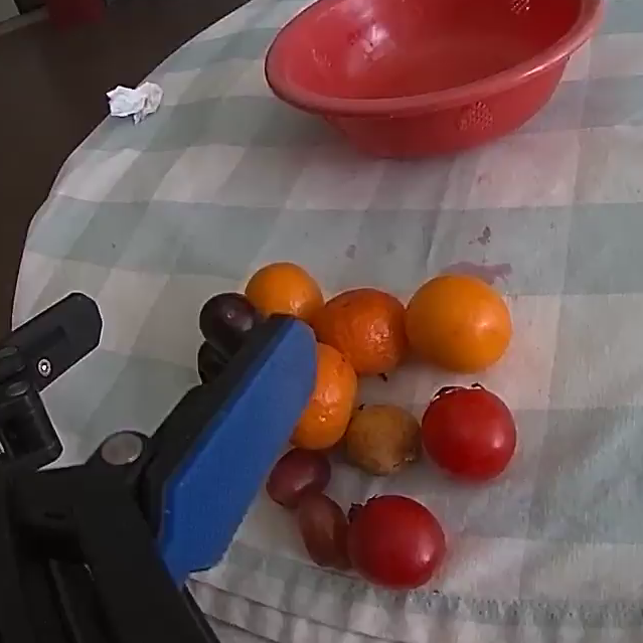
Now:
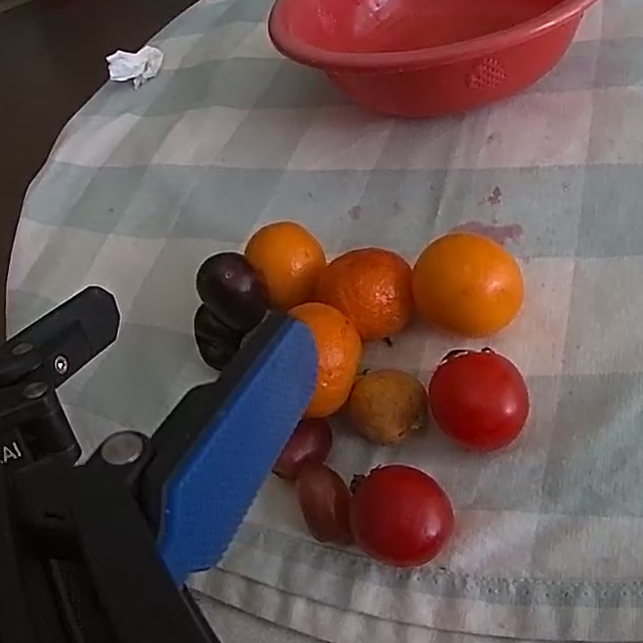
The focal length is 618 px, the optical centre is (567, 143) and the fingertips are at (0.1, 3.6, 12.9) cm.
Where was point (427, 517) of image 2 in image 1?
[421, 543]
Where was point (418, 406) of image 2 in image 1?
[411, 439]
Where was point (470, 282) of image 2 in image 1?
[460, 322]
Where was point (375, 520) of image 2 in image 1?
[371, 546]
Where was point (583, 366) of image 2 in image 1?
[568, 401]
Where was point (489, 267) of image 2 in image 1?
[478, 307]
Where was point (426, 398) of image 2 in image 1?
[419, 432]
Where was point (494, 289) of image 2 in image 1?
[483, 328]
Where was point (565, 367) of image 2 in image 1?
[551, 402]
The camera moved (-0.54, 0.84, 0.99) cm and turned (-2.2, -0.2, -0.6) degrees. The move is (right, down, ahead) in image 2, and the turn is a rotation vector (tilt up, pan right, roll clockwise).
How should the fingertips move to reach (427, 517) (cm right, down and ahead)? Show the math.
In image 1: (421, 543)
Lens distortion: too large to triangulate
Depth ≈ 14.8 cm
Right of the camera ≈ -4.0 cm
Down from the camera ≈ 10.6 cm
Offset = (right, down, depth) - fingertips = (-4.0, 10.6, 14.8) - (0.1, 3.6, 12.9) = (-4.1, 7.0, 1.9) cm
Between the fingers? no
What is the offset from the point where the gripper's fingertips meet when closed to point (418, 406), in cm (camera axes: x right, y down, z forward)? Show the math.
In image 1: (411, 439)
Lens distortion: too large to triangulate
Depth ≈ 18.6 cm
Right of the camera ≈ -4.9 cm
Down from the camera ≈ 8.6 cm
Offset = (right, down, depth) - fingertips = (-4.9, 8.6, 18.6) - (0.1, 3.6, 12.9) = (-5.0, 5.0, 5.7) cm
Between the fingers? no
